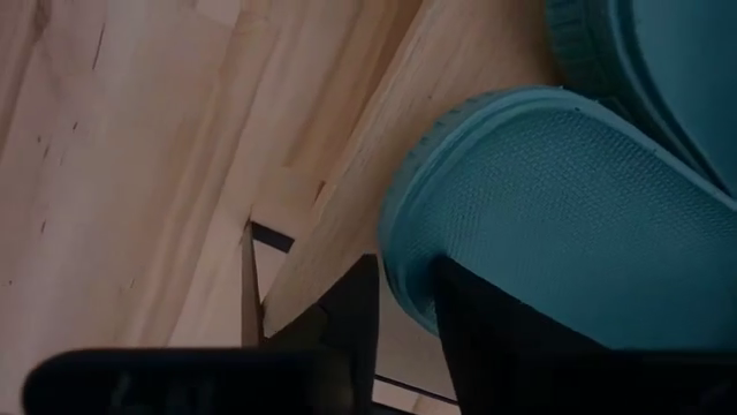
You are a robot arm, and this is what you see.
How far off is point 304,383 from whoever took this picture, in centimeters?
Answer: roughly 3.6 centimetres
In this picture, how far from the camera is point 699,53, in centimeters?
Answer: roughly 12.2 centimetres
Is point 335,153 nearer the camera than point 197,46, or is it the reverse?
Answer: point 197,46
